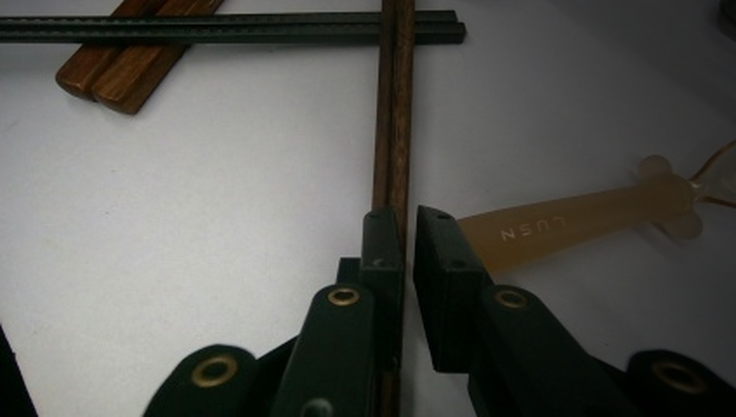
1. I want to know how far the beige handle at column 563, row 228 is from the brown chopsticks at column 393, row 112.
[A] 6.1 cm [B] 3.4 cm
A
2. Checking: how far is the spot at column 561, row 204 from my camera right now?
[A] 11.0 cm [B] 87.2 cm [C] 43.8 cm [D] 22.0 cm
A
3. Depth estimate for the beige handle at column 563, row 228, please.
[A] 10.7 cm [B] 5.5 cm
A
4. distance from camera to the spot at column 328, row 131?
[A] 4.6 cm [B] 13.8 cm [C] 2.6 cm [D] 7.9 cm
B
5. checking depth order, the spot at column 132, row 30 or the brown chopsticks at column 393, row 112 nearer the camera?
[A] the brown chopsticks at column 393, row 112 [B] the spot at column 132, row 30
A
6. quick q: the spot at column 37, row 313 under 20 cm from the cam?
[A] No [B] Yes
B
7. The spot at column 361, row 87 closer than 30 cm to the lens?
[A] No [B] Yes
B
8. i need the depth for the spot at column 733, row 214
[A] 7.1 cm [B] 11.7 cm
B
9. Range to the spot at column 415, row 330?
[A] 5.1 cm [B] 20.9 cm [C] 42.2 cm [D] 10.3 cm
D
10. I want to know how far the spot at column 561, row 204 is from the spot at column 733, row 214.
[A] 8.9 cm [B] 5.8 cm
B
